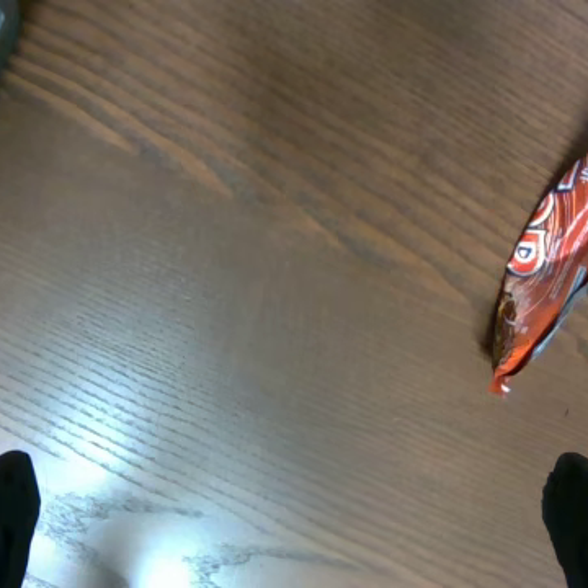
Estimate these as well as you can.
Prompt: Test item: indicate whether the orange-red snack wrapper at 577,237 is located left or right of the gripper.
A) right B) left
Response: A

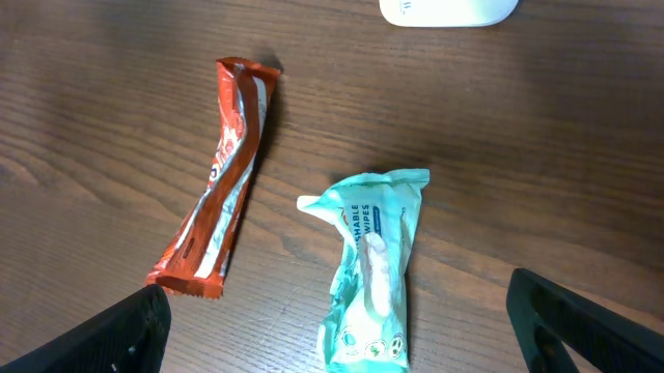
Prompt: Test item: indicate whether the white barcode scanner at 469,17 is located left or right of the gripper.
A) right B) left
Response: A

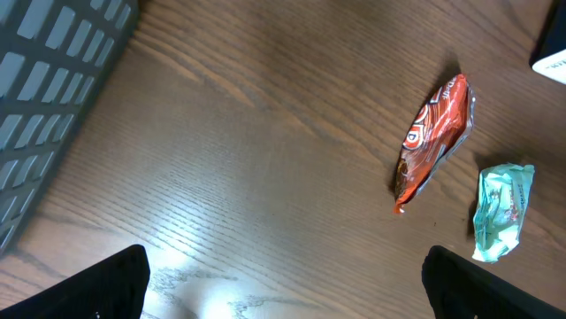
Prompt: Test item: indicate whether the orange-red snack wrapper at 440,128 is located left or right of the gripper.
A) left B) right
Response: B

